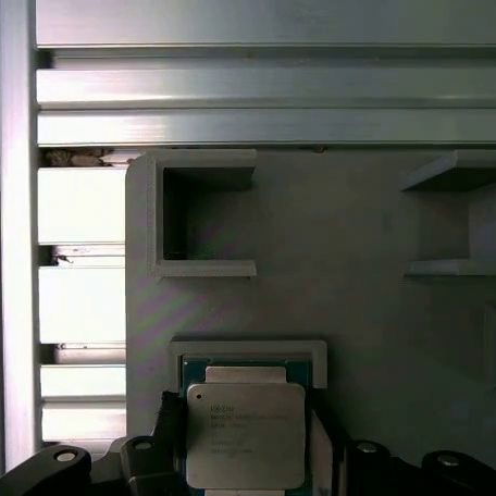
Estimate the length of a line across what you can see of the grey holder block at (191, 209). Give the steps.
Actual span ≈ 3.8 cm
Opposite edges: (191, 150), (192, 276)
Apparent span = √((192 − 191)² + (276 − 150)²) = 126 px
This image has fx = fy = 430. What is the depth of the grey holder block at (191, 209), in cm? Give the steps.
Depth = focal length × actual span / apparent span = 430 × 3.8 / 126 = 13.0 cm
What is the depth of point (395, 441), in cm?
16.8
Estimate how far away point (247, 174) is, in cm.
14.1
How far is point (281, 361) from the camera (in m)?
0.155
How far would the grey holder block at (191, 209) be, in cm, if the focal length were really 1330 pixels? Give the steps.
Depth = focal length × actual span / apparent span = 1330 × 3.8 / 126 = 40.1 cm
